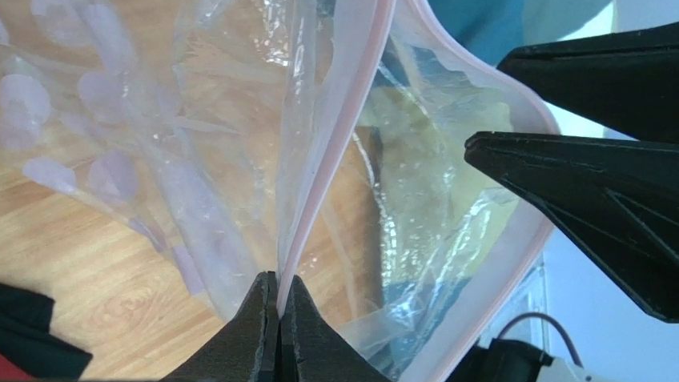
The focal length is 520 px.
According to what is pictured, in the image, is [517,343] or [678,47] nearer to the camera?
[678,47]

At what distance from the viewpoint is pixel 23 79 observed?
0.30 m

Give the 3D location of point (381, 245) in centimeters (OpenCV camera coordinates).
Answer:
(4.1, 5.6, 54.0)

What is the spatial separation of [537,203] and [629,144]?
0.03 meters

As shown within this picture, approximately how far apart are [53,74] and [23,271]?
12.4cm

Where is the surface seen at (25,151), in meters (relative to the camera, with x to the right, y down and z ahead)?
(-0.191, -0.024, 0.296)

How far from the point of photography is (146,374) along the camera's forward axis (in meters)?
0.36

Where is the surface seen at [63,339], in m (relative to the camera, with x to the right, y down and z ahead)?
(-0.183, 0.098, 0.320)

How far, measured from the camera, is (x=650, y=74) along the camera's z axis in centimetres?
15.3

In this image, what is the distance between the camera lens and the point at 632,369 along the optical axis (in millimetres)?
813

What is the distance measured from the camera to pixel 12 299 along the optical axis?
0.944ft

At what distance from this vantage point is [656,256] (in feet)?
0.54

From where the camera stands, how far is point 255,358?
0.268ft

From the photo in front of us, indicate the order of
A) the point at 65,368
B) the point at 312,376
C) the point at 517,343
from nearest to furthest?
the point at 312,376 < the point at 65,368 < the point at 517,343

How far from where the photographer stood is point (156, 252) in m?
0.36

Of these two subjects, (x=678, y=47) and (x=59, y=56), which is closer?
(x=678, y=47)

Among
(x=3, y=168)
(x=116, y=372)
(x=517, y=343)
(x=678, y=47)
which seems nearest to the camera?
(x=678, y=47)

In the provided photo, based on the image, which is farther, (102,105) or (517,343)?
(517,343)

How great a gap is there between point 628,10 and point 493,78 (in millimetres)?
599

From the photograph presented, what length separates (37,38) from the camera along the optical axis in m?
0.31

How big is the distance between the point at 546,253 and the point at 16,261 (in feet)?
2.50

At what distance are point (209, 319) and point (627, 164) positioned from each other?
33.7 cm

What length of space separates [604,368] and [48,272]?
831 millimetres
